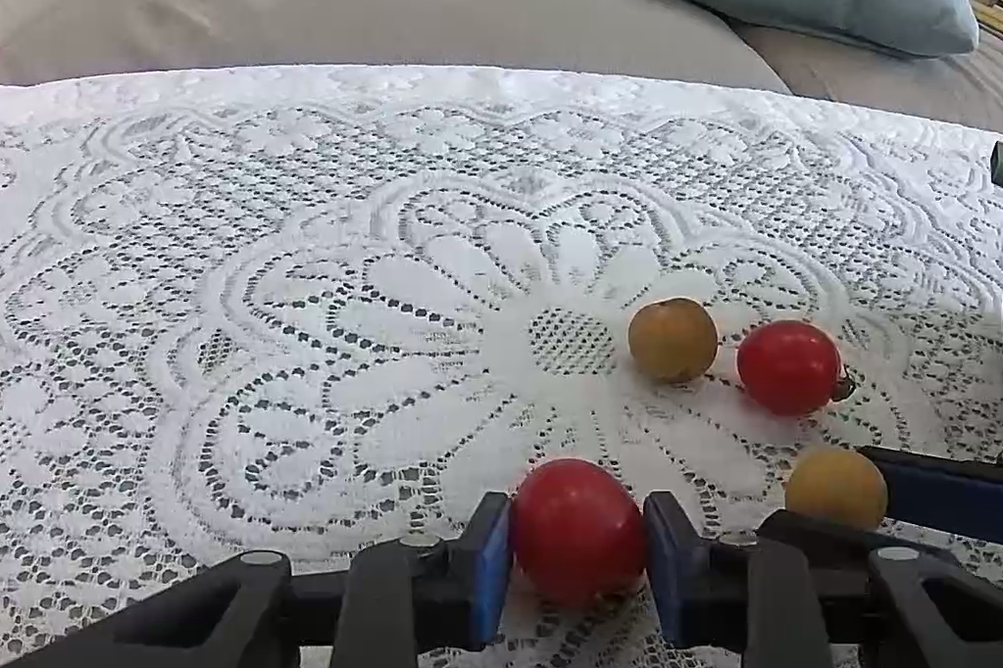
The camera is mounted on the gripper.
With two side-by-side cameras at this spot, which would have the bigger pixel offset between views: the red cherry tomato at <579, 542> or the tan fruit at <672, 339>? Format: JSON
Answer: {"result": "the red cherry tomato"}
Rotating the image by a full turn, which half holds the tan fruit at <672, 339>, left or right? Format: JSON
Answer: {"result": "right"}
